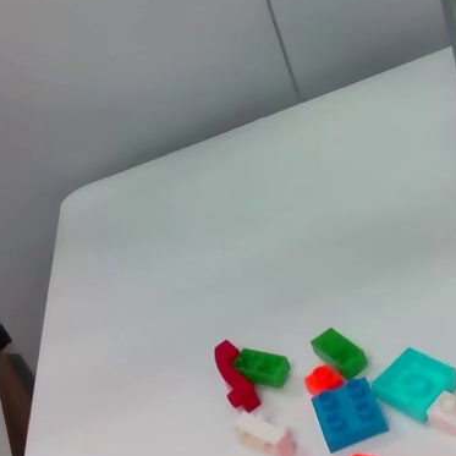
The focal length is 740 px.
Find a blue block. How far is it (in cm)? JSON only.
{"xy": [350, 415], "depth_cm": 37.7}
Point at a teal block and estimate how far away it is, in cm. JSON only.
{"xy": [417, 378], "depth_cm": 38.3}
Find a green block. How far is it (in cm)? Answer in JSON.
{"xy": [333, 347], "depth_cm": 41.8}
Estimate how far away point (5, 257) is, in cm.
80.3
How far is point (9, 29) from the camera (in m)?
0.691
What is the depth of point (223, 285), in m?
0.526
